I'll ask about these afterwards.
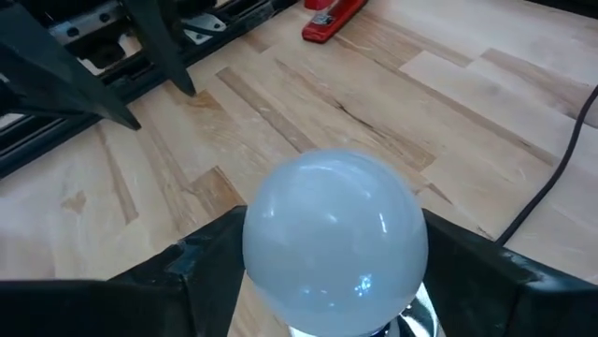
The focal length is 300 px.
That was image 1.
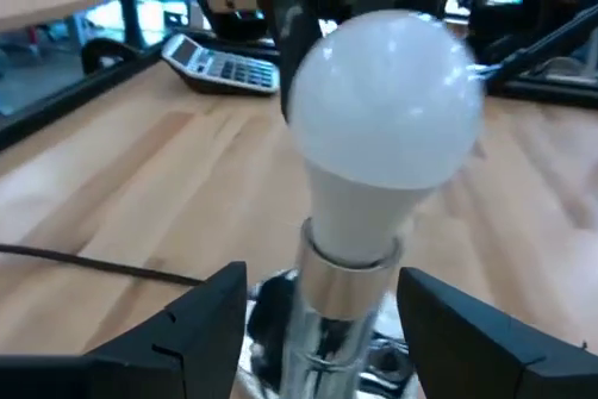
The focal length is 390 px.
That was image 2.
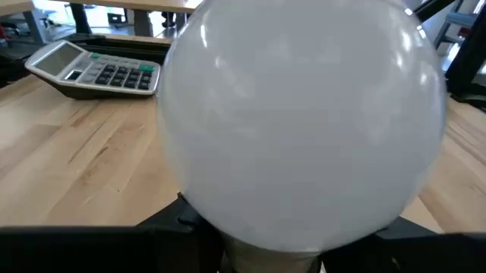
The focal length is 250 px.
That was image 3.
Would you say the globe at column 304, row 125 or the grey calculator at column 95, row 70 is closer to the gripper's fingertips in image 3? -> globe
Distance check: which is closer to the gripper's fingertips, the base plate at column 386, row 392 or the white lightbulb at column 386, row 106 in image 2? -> white lightbulb
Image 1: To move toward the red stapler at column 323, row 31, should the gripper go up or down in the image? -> up
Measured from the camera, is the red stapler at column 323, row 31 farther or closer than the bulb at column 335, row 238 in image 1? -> farther
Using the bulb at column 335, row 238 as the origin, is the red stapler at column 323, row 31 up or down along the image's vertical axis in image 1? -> up
